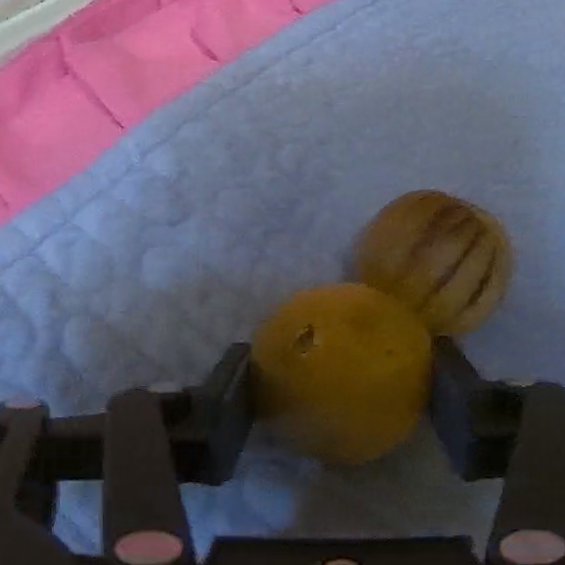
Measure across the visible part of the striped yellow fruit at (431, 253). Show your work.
Real span ≈ 4.0 cm
Edge pixels: (376, 216), (500, 300)
Span in pixels = √((500 − 376)² + (300 − 216)²) = 150 px
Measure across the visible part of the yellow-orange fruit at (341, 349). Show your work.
Real span ≈ 3.9 cm
Edge pixels: (328, 463), (350, 282)
Span in pixels = √((350 − 328)² + (463 − 282)²) = 182 px
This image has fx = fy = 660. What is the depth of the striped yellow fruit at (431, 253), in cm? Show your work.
Depth = focal length × real span / span in pixels = 660 × 4.0 / 150 = 17.6 cm
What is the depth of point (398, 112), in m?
0.247
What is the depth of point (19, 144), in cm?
21.1
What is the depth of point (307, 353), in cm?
12.9
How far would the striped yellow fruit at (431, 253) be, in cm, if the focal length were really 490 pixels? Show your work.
Depth = focal length × real span / span in pixels = 490 × 4.0 / 150 = 13.1 cm
